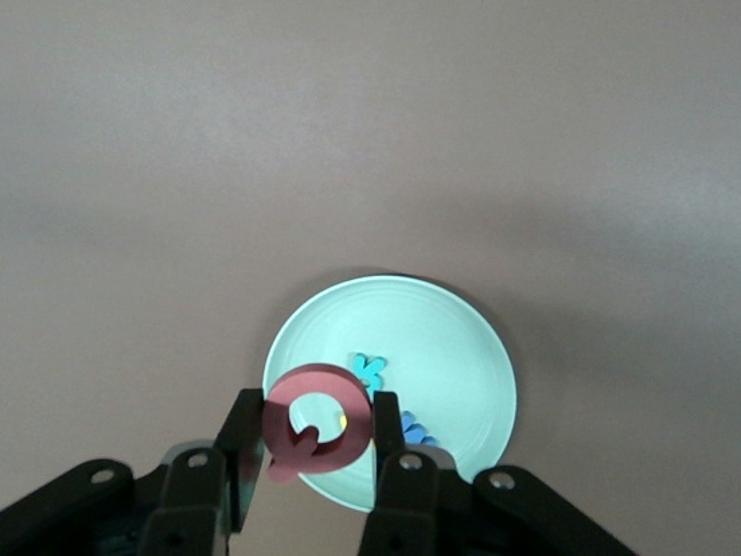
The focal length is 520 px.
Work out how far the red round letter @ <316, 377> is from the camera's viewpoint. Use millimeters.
151 mm

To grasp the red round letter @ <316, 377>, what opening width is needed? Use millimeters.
32 mm

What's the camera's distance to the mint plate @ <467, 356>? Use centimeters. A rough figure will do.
42 cm

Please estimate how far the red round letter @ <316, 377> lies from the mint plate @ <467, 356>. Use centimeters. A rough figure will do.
29 cm

